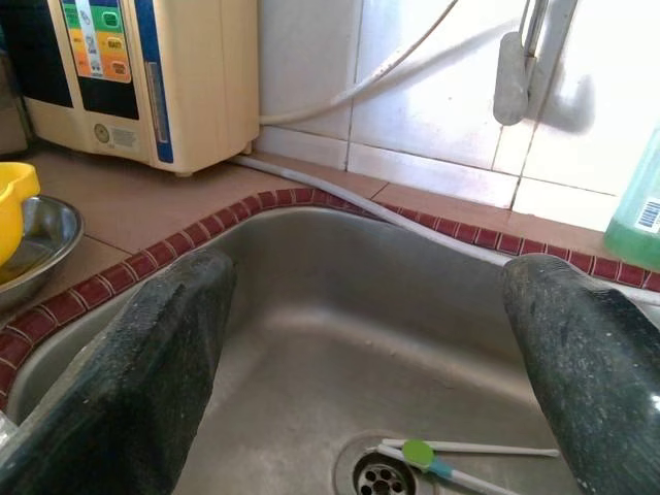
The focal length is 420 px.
How distant is the green-tipped stick at x=418, y=453 from the surface at x=337, y=94 in centimeters? Answer: 37.2 cm
Please verify whether the lens is less than 100 cm from the surface at x=331, y=291. Answer: Yes
The surface at x=298, y=242 is how far from the drain at x=380, y=476 in centimeters? Answer: 22.9 cm
What's the depth of the drain at x=380, y=476 in this frame in centimeters? Answer: 34.6 cm
If you stretched a string from the surface at x=444, y=253 straight to the surface at x=331, y=291, how long would it be in centimeters? Answer: 13.6 cm
For the log: distance between the surface at x=183, y=331 and the surface at x=416, y=389 in centimeters? Answer: 38.4 cm
